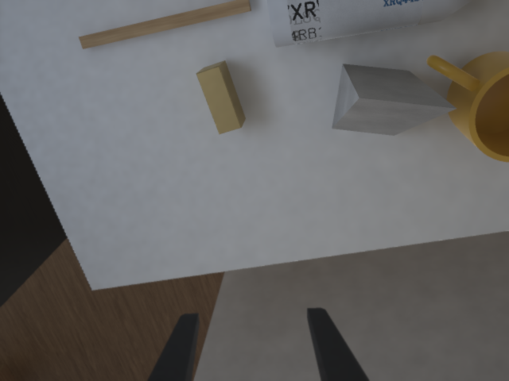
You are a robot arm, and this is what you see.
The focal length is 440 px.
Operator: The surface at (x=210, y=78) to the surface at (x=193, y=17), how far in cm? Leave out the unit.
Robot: 5.8
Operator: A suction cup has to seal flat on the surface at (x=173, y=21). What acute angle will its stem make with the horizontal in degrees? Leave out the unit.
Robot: 90
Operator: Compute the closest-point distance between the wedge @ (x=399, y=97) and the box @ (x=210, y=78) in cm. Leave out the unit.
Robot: 8.6
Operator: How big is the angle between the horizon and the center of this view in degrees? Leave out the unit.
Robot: 65
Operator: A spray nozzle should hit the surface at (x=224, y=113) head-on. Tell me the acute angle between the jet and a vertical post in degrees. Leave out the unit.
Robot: 0
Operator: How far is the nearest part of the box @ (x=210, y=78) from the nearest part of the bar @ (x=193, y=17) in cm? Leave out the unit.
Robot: 3.7
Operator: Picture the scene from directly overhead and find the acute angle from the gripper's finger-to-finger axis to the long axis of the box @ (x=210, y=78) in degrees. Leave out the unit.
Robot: 73
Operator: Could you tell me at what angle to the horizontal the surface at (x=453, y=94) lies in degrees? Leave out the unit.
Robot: 89
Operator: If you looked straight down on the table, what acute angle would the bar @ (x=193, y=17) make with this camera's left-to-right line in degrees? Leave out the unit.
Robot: 12
